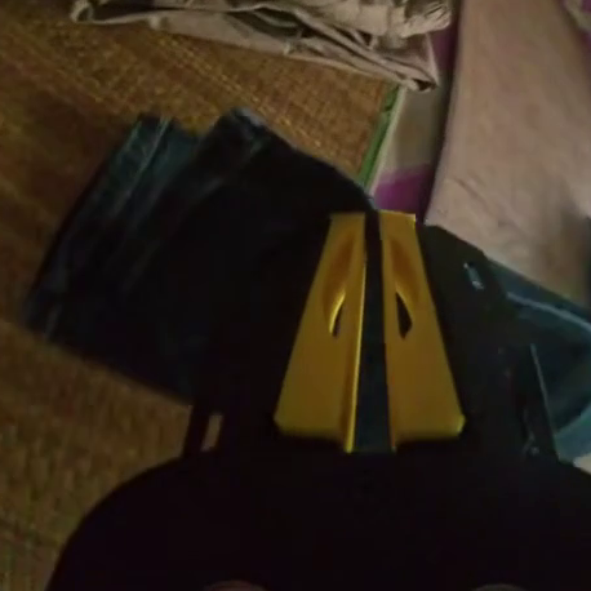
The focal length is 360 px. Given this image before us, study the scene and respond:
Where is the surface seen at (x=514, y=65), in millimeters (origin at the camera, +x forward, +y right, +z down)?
(488, 387, -409)

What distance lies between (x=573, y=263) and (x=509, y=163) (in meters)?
0.25

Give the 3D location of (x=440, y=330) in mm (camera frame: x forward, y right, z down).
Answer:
(78, 32, 9)

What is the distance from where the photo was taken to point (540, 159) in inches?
19.19

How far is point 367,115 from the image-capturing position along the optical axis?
286 millimetres

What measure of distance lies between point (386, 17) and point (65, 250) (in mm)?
297

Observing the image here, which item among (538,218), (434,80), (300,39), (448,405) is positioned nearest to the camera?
(448,405)

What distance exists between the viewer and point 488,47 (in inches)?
17.36

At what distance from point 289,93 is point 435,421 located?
0.853 feet

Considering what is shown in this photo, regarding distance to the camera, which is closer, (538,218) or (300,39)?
(300,39)

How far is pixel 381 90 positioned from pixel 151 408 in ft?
1.02

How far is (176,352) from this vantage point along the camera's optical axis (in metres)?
0.21

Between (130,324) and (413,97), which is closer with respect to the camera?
(130,324)

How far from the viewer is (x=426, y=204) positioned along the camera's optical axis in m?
0.34

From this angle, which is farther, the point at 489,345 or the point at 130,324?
the point at 130,324

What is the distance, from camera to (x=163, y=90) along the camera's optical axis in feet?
0.69

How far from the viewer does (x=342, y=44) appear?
0.837 feet

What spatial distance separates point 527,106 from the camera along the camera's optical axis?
0.49 metres

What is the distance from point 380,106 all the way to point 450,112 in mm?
130

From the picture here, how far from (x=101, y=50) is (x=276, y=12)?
132mm

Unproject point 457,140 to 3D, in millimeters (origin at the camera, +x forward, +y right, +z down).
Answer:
(366, 184, -177)

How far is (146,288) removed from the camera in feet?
0.65

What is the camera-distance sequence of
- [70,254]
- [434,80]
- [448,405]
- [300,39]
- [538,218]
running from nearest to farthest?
[448,405] < [70,254] < [300,39] < [434,80] < [538,218]
